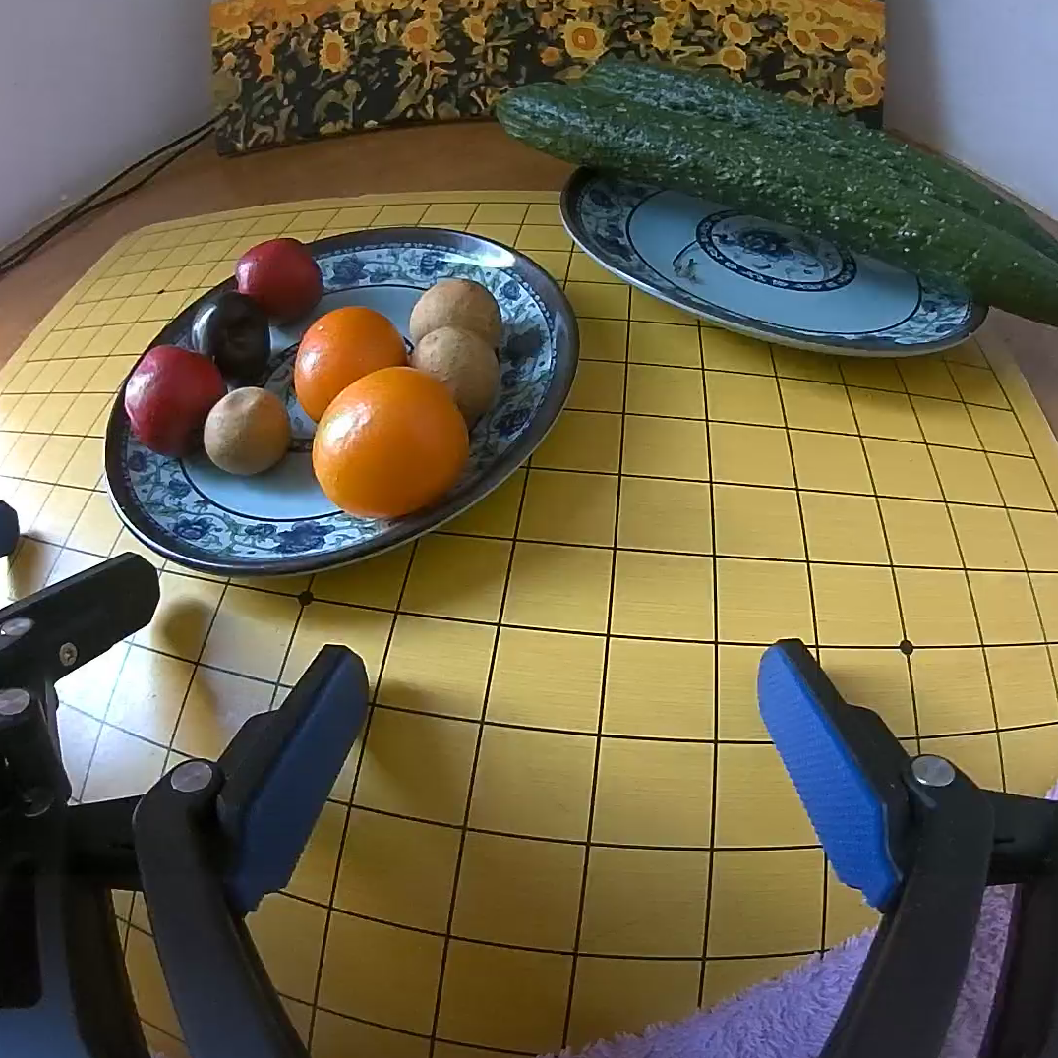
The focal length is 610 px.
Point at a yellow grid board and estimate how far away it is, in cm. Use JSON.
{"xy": [565, 843], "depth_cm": 10.0}
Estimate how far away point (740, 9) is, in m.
0.300
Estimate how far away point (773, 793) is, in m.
0.104
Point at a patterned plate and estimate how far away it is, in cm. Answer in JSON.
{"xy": [751, 274], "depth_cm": 20.6}
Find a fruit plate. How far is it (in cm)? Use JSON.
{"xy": [270, 523], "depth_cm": 13.9}
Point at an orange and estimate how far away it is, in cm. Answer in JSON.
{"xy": [391, 443], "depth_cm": 11.9}
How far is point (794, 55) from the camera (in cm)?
31.6
